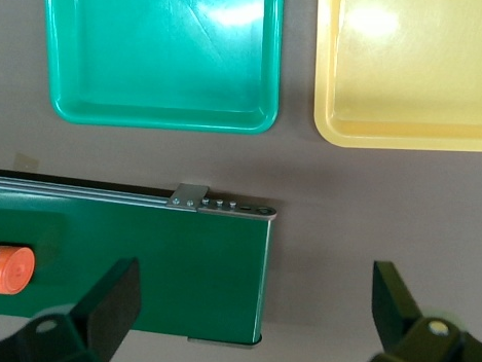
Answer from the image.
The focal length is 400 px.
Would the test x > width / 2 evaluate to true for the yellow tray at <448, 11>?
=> Yes
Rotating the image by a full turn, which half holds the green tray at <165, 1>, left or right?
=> Left
